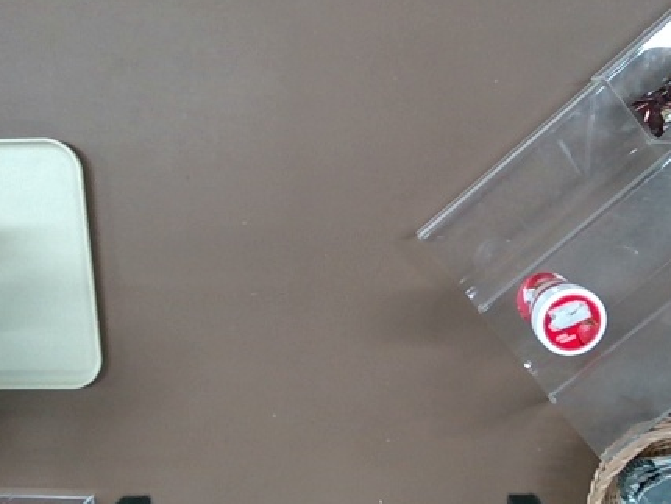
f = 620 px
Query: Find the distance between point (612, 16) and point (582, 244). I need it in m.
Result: It comes to 0.209 metres.
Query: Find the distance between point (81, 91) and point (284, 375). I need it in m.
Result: It comes to 0.341 metres.
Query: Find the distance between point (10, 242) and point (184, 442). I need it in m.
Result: It comes to 0.271 metres.
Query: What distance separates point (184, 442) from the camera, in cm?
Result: 67.1 centimetres from the camera.
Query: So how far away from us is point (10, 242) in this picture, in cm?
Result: Around 64.9 centimetres.
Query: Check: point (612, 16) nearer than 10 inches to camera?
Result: nope
